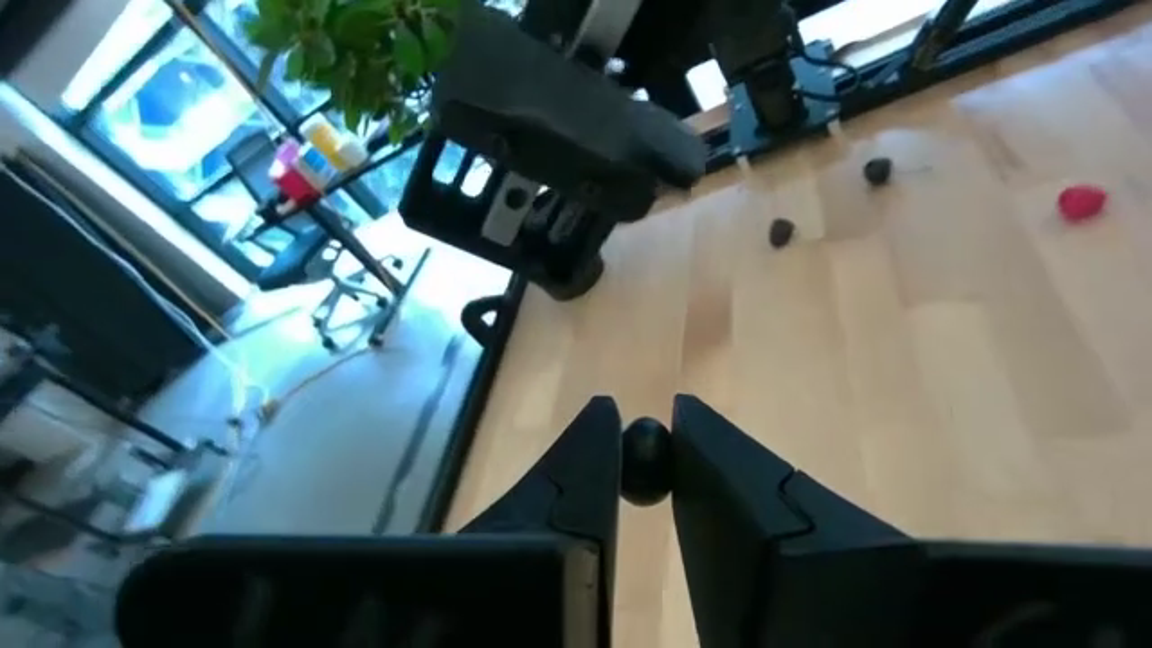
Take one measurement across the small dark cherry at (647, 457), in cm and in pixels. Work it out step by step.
Physical size ≈ 1.4 cm
Edge pixels: (647, 418), (647, 504)
Size in the image = 504 - 418 = 86 px
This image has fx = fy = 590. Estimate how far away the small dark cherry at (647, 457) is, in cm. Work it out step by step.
Depth = focal length × physical size / size in the image = 590 × 1.4 / 86 = 9.6 cm
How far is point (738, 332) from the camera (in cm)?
53.7
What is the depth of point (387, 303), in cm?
341.8
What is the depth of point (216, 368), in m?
4.278
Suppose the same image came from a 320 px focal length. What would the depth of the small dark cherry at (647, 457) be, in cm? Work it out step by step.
Depth = focal length × physical size / size in the image = 320 × 1.4 / 86 = 5.2 cm
